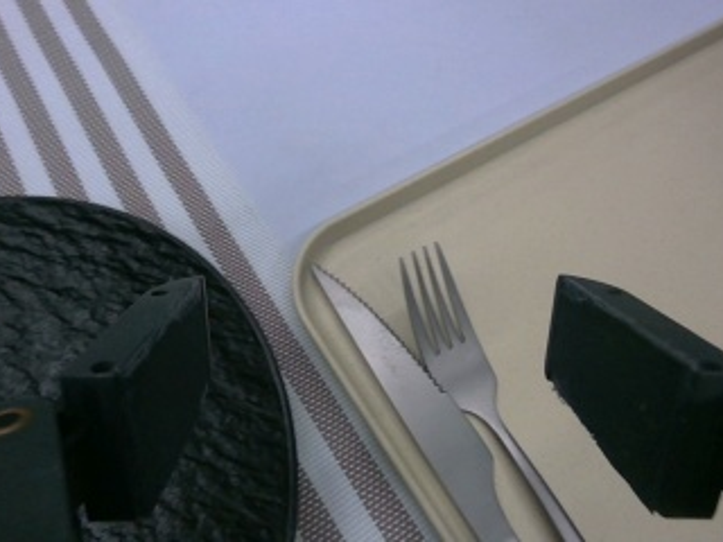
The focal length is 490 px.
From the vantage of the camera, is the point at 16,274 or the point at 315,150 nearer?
the point at 16,274

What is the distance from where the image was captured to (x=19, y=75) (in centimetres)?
24.3

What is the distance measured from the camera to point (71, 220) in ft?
0.597

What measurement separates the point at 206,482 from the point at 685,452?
13.1 cm

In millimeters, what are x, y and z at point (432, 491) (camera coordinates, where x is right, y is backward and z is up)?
(25, -173, -77)

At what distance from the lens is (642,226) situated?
0.766ft

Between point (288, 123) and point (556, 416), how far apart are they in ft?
0.590

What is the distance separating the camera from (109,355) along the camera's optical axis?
7.1 cm

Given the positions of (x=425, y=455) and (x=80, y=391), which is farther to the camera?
(x=425, y=455)

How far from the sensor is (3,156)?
219mm

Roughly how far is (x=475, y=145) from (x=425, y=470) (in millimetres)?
148

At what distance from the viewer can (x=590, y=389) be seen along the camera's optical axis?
0.087 meters

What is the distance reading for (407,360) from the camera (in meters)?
0.192

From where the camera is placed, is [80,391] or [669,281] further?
[669,281]

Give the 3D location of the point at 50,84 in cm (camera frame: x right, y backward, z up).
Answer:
(-15.9, -24.2, 9.5)

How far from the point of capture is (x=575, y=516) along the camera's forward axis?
0.569 ft

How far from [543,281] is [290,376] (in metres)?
0.115

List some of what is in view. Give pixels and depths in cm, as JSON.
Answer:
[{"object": "knife", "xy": [405, 396], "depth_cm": 18.5}, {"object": "beige tray", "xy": [651, 193], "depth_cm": 24.3}, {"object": "fork", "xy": [448, 339], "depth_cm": 19.7}]
